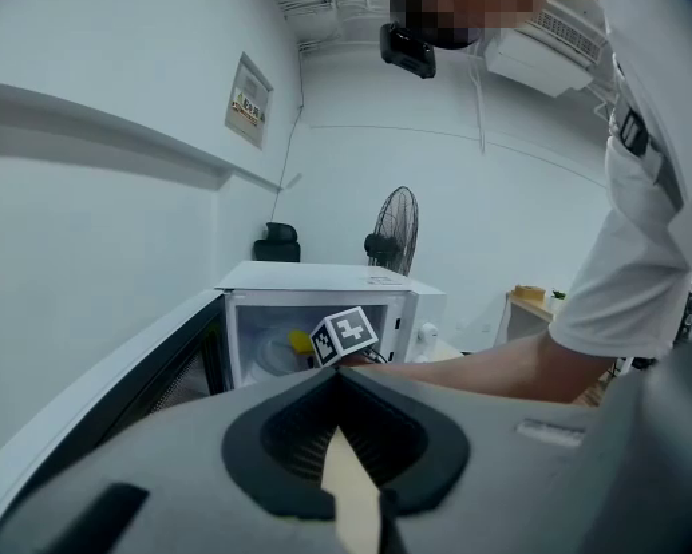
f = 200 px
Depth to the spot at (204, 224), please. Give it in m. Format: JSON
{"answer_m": 1.03}
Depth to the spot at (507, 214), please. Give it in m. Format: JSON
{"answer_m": 1.57}
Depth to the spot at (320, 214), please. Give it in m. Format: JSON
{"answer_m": 1.77}
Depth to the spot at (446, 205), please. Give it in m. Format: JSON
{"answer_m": 1.63}
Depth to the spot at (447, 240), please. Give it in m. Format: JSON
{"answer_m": 1.69}
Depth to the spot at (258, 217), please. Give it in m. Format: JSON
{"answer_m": 1.46}
